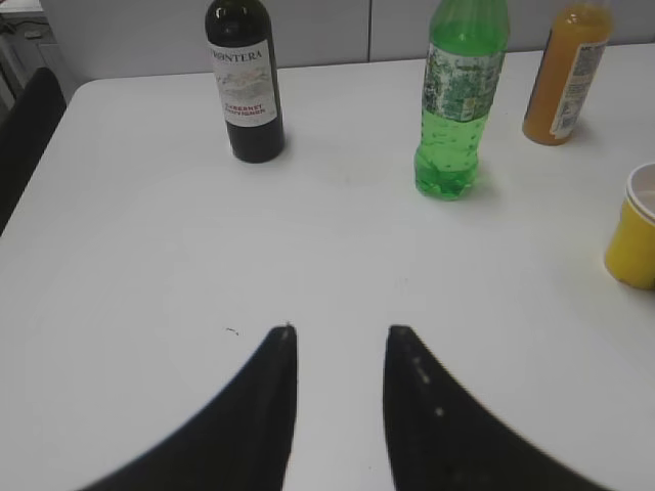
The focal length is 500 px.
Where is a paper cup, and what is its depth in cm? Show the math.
Pixel: (630, 253)
Endpoints: (629, 176), (629, 284)
Size in pixels = 284 − 176 = 108 px
True size ≈ 9.3 cm
Distance = focal length × true size ÷ size in pixels = 500 × 9.3 ÷ 108 = 43.1 cm
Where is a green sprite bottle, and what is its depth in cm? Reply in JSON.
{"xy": [469, 30], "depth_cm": 37.9}
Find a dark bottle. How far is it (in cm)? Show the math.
Pixel: (237, 25)
Endpoints: (218, 83), (276, 76)
Size in pixels = √((276 − 218)² + (83 − 76)²) = 58 px
True size ≈ 5.7 cm
Distance = focal length × true size ÷ size in pixels = 500 × 5.7 ÷ 58 = 49.1 cm
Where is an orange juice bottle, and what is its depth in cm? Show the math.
Pixel: (580, 31)
Endpoints: (543, 60), (591, 78)
Size in pixels = √((591 − 543)² + (78 − 60)²) = 51 px
True size ≈ 5.1 cm
Distance = focal length × true size ÷ size in pixels = 500 × 5.1 ÷ 51 = 50.0 cm
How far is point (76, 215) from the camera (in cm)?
49.9
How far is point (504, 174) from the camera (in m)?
0.539
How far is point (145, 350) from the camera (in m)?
0.394
